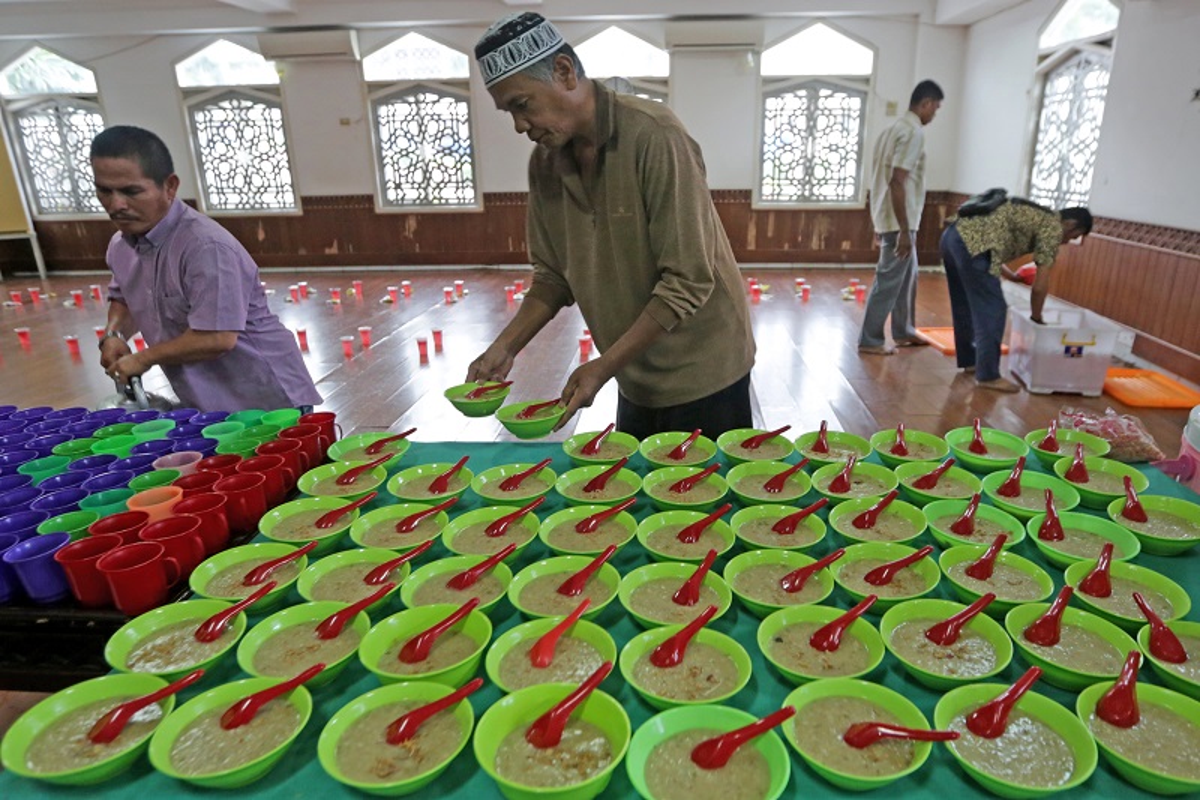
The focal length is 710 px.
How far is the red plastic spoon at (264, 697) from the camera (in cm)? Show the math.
Opposite edges: (224, 730), (321, 662)
True size across the line of sight ≈ 13.3 cm
Apparent size = √((321 - 224)² + (730 - 662)²) = 118 px
Depth = focal length · true size / apparent size = 710 · 13.3 / 118 = 80.0 cm
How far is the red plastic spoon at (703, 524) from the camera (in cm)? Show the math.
Opposite edges: (681, 542), (730, 503)
True size across the line of sight ≈ 10.2 cm
Apparent size = √((730 - 681)² + (542 - 503)²) = 63 px
Depth = focal length · true size / apparent size = 710 · 10.2 / 63 = 115.0 cm
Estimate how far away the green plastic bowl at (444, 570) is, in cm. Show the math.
Opposite edges: (406, 580), (508, 586)
True size across the line of sight ≈ 15.5 cm
Apparent size = √((508 - 406)² + (586 - 580)²) = 102 px
Depth = focal length · true size / apparent size = 710 · 15.5 / 102 = 107.9 cm
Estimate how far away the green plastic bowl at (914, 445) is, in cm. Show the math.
Opposite edges: (872, 448), (946, 442)
True size across the line of sight ≈ 15.6 cm
Apparent size = √((946 - 872)² + (448 - 442)²) = 74 px
Depth = focal length · true size / apparent size = 710 · 15.6 / 74 = 149.7 cm
